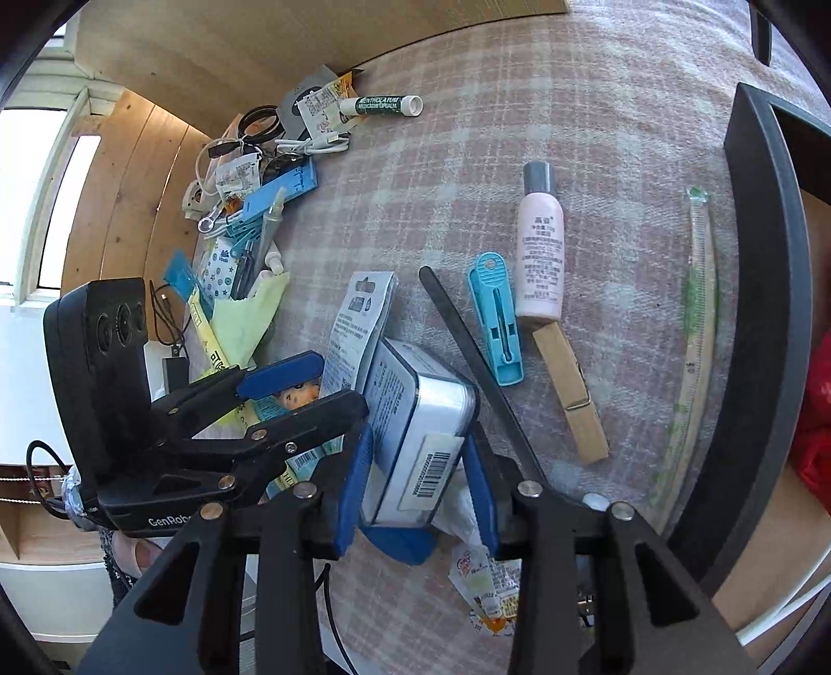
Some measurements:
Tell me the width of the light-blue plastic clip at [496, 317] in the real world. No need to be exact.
14 millimetres.

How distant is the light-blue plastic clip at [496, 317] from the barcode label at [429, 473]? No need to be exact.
65 millimetres.

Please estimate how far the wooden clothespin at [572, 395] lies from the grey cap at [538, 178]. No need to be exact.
91 millimetres.

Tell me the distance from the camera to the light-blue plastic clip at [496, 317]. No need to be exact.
124 millimetres.

